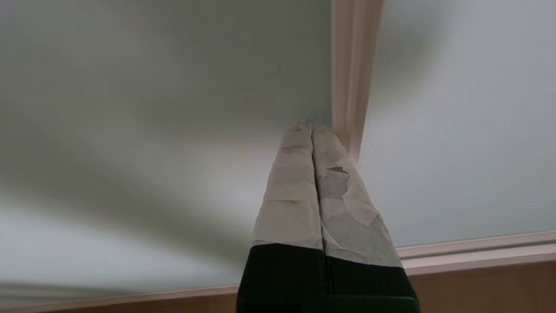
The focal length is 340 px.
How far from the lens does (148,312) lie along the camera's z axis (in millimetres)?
817

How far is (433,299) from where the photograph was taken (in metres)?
0.773

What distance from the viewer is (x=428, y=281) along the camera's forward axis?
2.593ft

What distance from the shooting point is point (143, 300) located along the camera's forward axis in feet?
2.686

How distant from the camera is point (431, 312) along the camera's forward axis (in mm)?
761

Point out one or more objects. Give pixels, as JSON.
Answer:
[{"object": "vertical frame strip", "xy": [358, 56]}]

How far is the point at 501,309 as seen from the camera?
75.4cm

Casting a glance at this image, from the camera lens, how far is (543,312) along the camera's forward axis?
2.449ft

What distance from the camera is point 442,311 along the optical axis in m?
0.762
